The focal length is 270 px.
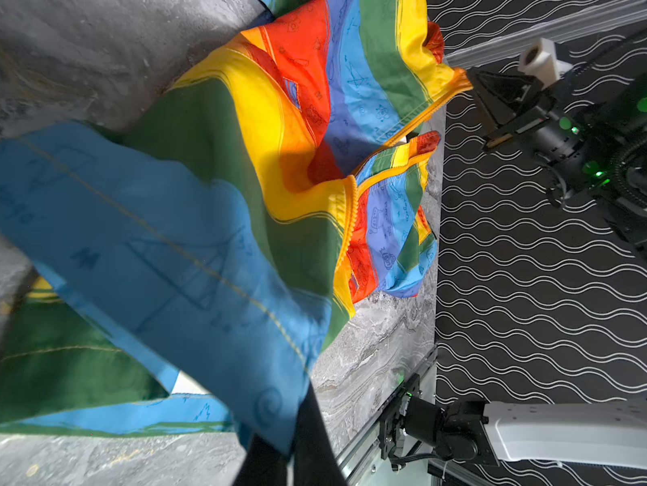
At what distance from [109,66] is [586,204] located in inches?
32.95

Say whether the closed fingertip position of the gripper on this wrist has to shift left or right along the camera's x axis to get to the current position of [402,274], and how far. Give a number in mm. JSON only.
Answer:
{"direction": "right", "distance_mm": 114}

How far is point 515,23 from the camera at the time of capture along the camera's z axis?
0.66 m

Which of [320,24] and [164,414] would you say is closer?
[164,414]

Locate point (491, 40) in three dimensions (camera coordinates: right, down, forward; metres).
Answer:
(0.415, -0.474, 0.703)

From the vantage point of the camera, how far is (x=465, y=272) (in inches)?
29.91

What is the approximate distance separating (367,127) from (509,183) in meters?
0.59

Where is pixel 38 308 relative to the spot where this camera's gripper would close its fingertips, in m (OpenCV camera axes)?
(-0.111, -0.020, 0.008)

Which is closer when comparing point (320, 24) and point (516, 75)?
point (320, 24)

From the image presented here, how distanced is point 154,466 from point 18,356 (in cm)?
10.7

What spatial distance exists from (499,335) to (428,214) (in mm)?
334

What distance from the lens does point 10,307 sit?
103 mm

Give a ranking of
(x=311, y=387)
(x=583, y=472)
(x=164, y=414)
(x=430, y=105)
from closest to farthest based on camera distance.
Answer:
1. (x=311, y=387)
2. (x=164, y=414)
3. (x=430, y=105)
4. (x=583, y=472)

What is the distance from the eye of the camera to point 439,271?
0.80 metres

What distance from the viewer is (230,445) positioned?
8.36 inches

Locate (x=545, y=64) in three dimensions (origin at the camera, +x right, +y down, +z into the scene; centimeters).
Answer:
(29.1, -22.1, 38.1)

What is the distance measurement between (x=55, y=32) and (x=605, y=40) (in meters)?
0.95

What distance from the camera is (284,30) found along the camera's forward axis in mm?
189

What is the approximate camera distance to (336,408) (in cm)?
35.3

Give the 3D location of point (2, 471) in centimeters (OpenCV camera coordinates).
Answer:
(-14.0, 9.4, 10.7)

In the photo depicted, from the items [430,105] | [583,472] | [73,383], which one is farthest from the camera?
[583,472]

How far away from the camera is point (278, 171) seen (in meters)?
0.18

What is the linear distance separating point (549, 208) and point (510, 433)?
0.47m

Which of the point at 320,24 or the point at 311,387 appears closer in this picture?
the point at 311,387

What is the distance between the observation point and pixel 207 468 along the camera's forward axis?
7.63 inches

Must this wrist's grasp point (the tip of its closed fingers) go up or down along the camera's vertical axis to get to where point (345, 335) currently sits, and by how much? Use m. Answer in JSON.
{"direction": "down", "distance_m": 0.064}

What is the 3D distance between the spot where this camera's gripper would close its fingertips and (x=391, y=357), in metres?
0.45
